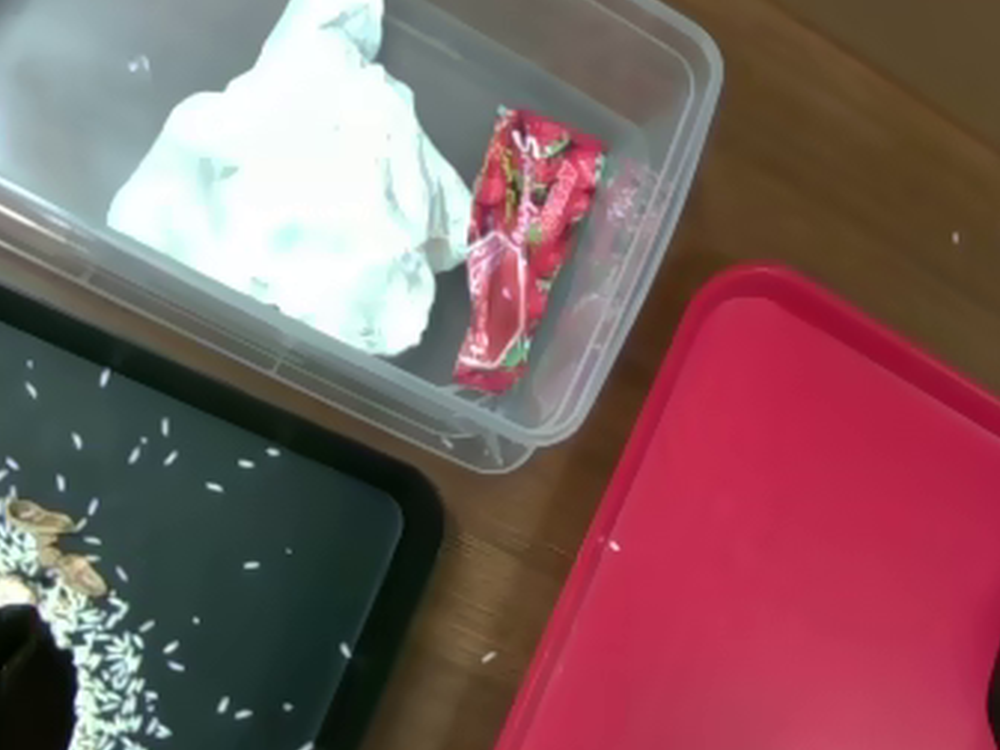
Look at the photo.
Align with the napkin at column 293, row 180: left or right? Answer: Left for the napkin at column 293, row 180.
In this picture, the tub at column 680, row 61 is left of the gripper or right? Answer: Right for the tub at column 680, row 61.
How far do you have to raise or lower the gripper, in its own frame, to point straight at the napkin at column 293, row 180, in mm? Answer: Go 51 millimeters down.
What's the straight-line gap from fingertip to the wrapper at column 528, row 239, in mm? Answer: I'd put it at 358 millimeters.
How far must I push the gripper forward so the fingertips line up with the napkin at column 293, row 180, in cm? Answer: The napkin at column 293, row 180 is 30.7 centimeters ahead.
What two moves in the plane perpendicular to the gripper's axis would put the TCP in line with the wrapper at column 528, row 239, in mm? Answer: It's 3 millimeters left and 92 millimeters down.
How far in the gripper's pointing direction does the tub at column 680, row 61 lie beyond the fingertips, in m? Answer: 0.330 meters forward.
